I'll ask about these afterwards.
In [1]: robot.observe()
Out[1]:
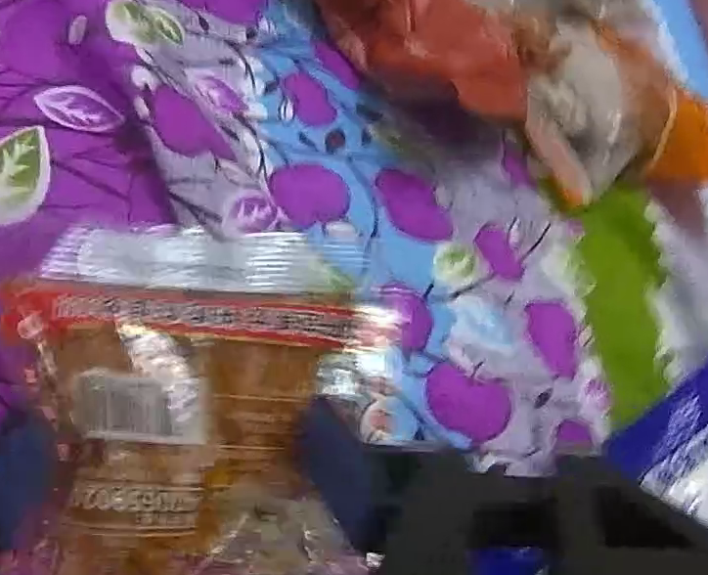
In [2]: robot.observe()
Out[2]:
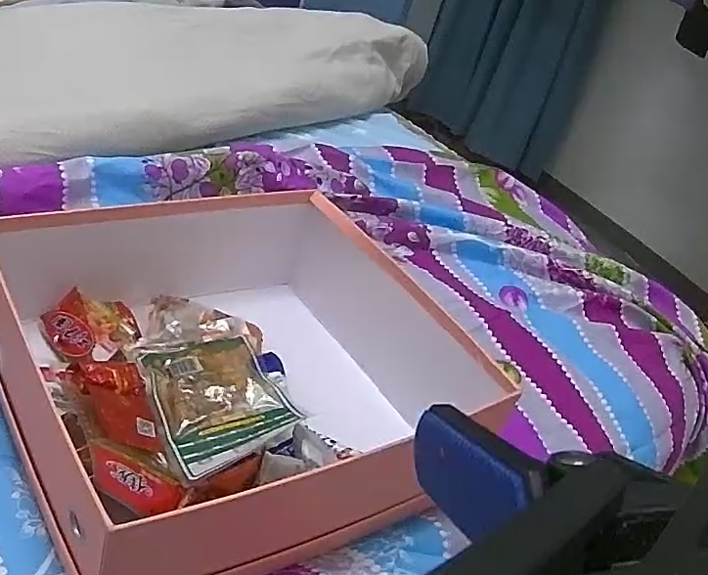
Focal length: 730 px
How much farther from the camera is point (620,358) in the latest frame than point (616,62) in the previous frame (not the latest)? 64.0 cm
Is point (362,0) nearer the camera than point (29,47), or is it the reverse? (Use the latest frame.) Point (29,47)
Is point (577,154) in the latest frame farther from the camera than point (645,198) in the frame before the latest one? Yes
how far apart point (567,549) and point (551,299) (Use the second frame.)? Roughly 87.3 cm
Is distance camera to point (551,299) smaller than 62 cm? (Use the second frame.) No
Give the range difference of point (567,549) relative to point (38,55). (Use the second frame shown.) Roughly -84.6 cm
